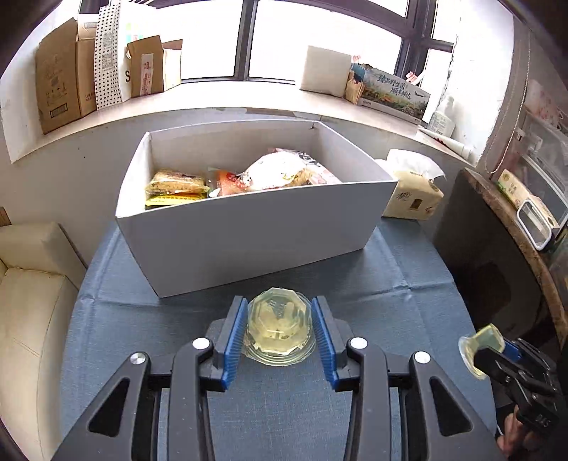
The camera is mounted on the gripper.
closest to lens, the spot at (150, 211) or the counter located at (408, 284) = the spot at (150, 211)
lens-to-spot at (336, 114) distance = 39.5 centimeters
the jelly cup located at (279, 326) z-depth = 11.1 centimeters
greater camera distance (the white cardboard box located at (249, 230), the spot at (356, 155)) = the spot at (356, 155)
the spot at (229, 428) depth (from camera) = 14.1 centimeters
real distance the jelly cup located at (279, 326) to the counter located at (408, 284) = 25.0 centimeters
